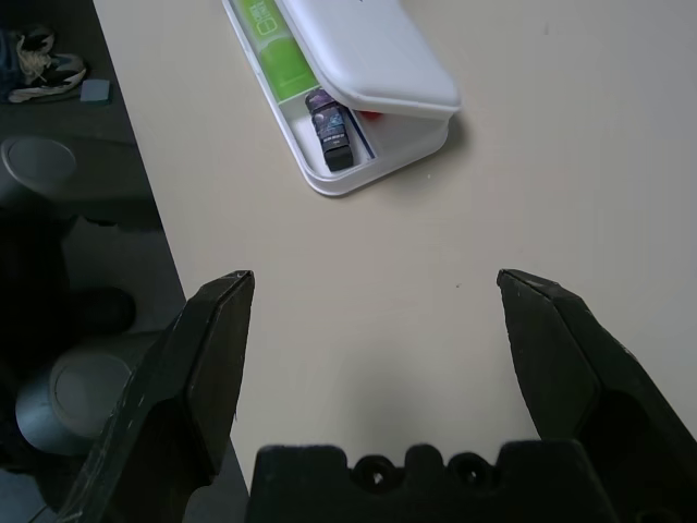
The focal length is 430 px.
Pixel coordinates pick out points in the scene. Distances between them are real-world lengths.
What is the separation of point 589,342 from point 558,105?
197 millimetres

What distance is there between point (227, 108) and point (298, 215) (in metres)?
0.090

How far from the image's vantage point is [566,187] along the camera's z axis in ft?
0.720

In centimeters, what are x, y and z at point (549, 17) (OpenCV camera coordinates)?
(12.5, -14.7, 25.5)

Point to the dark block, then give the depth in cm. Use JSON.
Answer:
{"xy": [330, 119], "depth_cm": 24.2}

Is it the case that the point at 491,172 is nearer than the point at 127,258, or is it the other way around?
the point at 491,172

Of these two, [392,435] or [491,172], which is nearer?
[392,435]

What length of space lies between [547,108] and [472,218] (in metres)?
0.080

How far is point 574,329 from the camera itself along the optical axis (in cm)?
8.7

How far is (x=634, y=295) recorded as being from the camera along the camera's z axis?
0.648ft

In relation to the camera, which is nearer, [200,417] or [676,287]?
[200,417]

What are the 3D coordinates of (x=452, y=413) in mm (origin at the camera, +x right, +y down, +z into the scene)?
(50, 68, 193)

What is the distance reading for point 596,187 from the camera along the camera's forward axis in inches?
8.54

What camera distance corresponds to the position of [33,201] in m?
0.404

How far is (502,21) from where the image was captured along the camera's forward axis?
25.8 cm

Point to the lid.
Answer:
(370, 56)

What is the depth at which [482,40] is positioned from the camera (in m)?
0.255

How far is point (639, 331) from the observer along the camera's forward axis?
7.57 inches

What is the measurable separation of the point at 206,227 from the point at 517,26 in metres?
0.220
